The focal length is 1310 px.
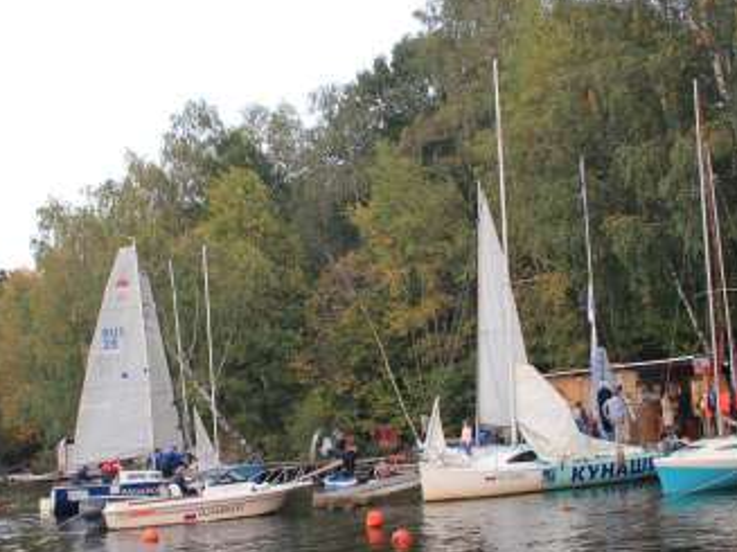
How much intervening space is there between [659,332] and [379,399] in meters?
16.9

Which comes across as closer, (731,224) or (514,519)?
(514,519)

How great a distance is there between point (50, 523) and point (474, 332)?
2510cm

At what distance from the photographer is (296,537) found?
32.8m

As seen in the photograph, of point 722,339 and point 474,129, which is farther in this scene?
point 474,129

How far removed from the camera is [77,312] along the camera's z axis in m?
74.8

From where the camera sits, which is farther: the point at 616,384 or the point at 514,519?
the point at 616,384

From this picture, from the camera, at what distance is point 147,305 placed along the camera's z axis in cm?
4806

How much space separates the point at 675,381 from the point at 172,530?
23792mm

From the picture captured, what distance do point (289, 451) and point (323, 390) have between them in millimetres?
4136

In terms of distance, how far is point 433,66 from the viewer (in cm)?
7398

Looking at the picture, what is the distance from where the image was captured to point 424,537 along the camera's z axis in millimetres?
30336

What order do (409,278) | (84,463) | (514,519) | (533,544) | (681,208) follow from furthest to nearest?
(409,278), (681,208), (84,463), (514,519), (533,544)

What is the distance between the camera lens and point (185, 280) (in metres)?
72.3

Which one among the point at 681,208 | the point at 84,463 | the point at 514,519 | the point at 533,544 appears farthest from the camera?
the point at 681,208

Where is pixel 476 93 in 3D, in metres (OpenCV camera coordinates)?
(5.54, -9.40, 67.95)

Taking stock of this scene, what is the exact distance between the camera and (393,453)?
205ft

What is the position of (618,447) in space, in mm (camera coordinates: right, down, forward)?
(7988, 5491, 42498)

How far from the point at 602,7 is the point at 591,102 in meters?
3.73

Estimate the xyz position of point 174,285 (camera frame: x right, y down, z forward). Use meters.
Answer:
(-10.40, 0.48, 69.65)

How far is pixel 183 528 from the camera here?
126 ft

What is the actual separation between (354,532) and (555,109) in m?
25.9

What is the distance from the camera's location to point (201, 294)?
72.4 m
